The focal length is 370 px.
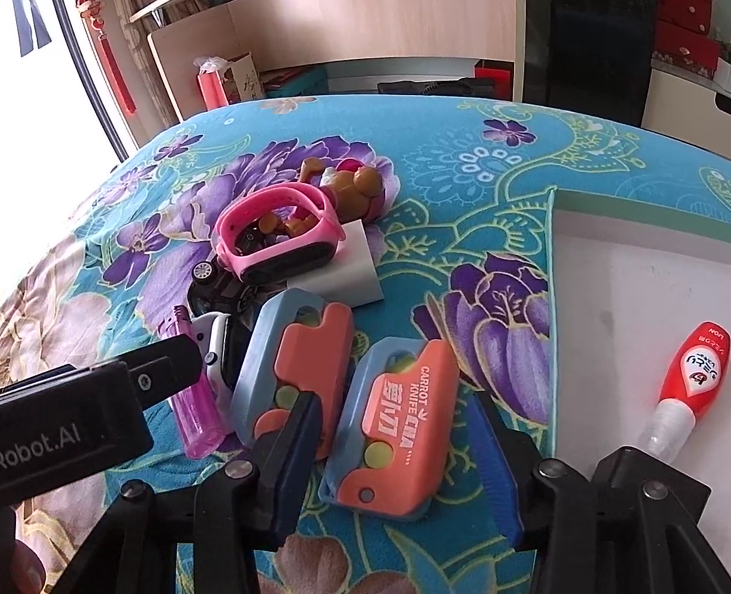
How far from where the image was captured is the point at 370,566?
4.11 inches

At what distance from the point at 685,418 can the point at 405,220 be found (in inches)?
7.19

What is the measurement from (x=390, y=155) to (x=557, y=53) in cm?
101.0

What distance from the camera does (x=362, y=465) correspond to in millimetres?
114

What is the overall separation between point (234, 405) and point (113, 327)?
0.147 meters

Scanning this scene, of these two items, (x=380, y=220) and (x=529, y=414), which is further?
(x=380, y=220)

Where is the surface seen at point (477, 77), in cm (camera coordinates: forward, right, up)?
(115.9, 41.1, 84.4)

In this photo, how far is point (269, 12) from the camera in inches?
45.23

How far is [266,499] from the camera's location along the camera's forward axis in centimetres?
7.1

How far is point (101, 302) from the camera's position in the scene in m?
0.223

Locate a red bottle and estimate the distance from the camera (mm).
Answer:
(690,380), 99 mm

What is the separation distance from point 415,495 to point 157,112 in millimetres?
1616

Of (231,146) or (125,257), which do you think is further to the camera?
(231,146)

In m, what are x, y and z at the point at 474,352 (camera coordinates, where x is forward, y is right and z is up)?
(0.156, 0.048, -0.025)

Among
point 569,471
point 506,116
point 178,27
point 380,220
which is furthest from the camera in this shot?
point 178,27

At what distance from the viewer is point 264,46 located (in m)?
1.292

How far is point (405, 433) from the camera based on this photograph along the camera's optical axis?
118 millimetres

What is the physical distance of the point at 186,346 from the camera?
0.120m
